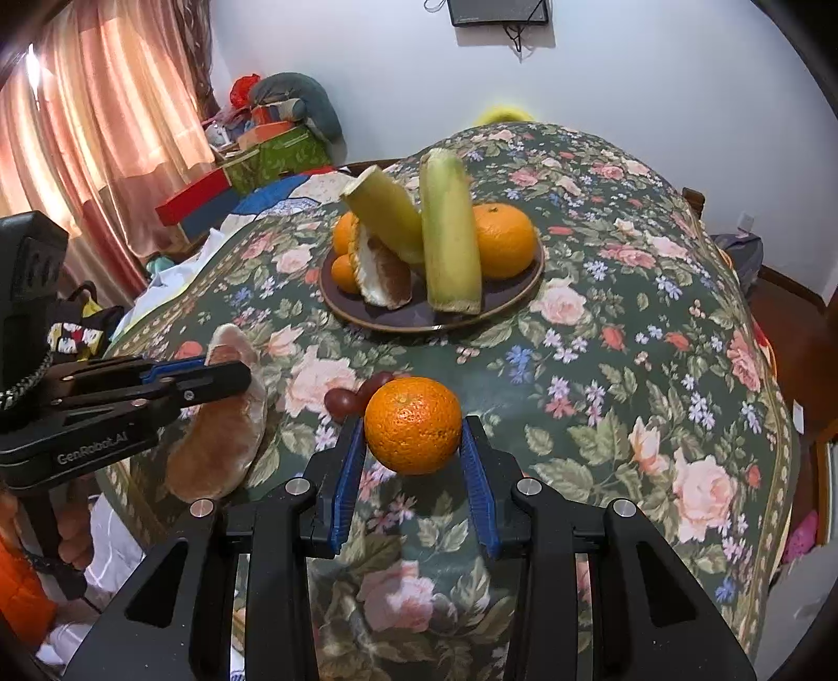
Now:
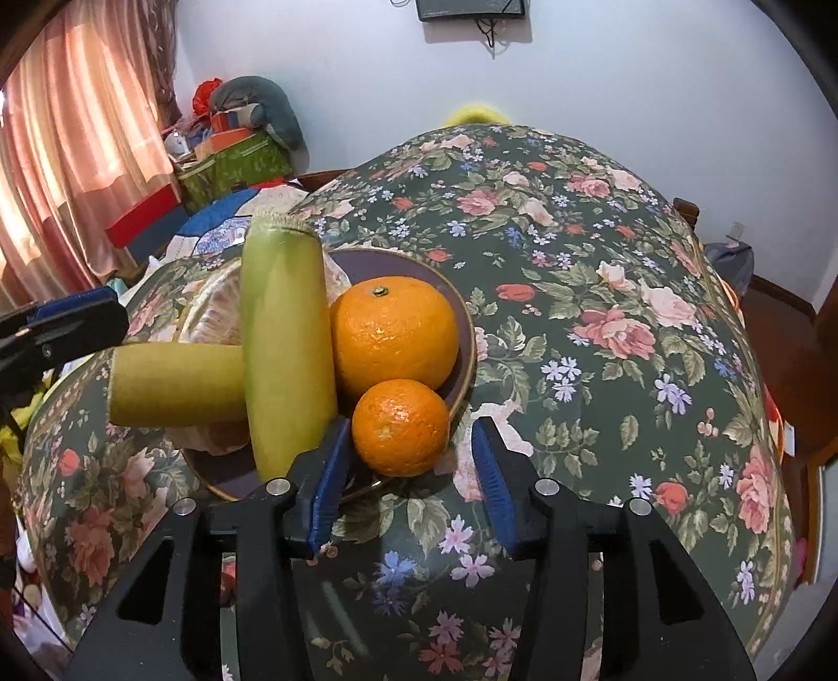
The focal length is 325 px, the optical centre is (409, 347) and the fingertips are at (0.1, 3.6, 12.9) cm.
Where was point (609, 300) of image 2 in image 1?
[623, 240]
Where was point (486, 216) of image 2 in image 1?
[532, 186]
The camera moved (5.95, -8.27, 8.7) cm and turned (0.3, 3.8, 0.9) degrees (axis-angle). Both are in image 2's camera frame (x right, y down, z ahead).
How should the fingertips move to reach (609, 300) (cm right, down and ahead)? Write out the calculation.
Same point in image 1: (623, 240)
Lens distortion: too large to triangulate
Depth by eye ≈ 20.8 cm
Right of the camera ≈ 15.0 cm
Down from the camera ≈ -3.5 cm
Offset = (right, down, depth) - fingertips = (15.0, -3.5, 20.8) - (0.1, 3.6, 12.9) = (14.9, -7.1, 7.9) cm
Between the fingers? no
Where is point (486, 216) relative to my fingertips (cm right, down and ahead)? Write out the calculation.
Same point in image 1: (532, 186)
Lens distortion: too large to triangulate
Depth by eye ≈ 30.2 cm
Right of the camera ≈ 7.8 cm
Down from the camera ≈ -13.2 cm
Offset = (right, down, depth) - fingertips = (7.8, -13.2, 30.2) - (0.1, 3.6, 12.9) = (7.7, -16.8, 17.3) cm
Between the fingers? no
